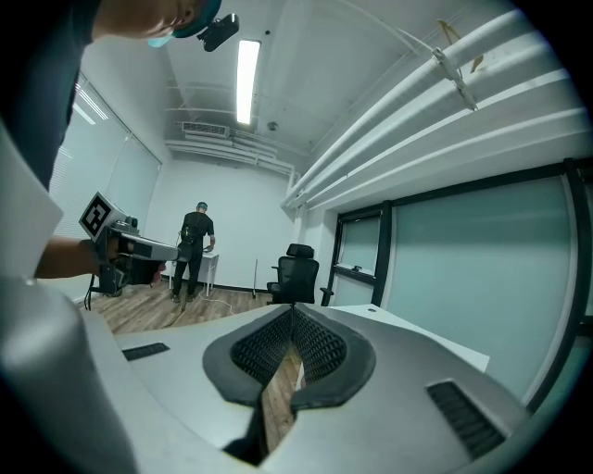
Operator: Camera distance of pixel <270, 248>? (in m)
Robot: 3.02 metres
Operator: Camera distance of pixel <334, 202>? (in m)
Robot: 2.03 metres
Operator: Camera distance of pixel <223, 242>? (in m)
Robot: 2.70 metres
